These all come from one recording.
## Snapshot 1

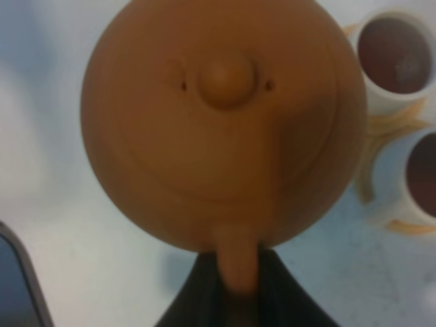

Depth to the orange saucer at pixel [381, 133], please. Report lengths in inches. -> Looks like 10.1 inches.
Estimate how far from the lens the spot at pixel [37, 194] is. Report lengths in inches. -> Maybe 9.6 inches.
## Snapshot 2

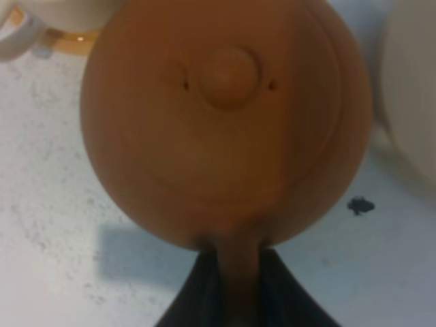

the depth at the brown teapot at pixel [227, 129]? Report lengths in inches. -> 5.0 inches, roughly.
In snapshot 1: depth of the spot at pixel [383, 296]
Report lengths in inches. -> 10.1 inches or so.
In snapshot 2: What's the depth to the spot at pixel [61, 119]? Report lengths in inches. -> It's 6.5 inches away.
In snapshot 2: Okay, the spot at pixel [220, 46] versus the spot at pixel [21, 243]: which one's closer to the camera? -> The spot at pixel [220, 46] sits closer.
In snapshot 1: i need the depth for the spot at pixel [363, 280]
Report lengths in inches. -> Looks like 10.1 inches.
